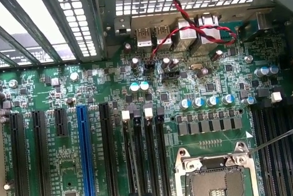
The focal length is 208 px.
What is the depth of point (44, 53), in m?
0.175
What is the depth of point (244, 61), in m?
0.202
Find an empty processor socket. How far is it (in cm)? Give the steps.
Position in the image: (214, 194)
Edges: (176, 195), (257, 186)
Size in pixels = sqrt((257 - 176)**2 + (195 - 186)**2) = 81 px
Physical size ~ 7.7 cm
Distance from the camera = focal length * physical size / size in pixels = 208 * 7.7 / 81 = 19.8 cm
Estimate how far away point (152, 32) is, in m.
0.194
